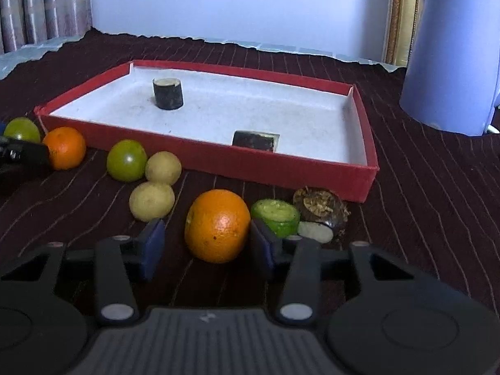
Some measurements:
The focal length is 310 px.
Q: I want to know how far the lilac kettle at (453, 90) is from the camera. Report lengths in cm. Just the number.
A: 29.1
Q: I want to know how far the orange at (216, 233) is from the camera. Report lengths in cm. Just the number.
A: 13.4
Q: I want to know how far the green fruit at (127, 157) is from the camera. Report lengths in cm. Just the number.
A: 22.7
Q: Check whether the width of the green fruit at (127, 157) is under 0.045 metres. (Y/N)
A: Y.
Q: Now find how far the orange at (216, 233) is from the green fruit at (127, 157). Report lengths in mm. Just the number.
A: 118
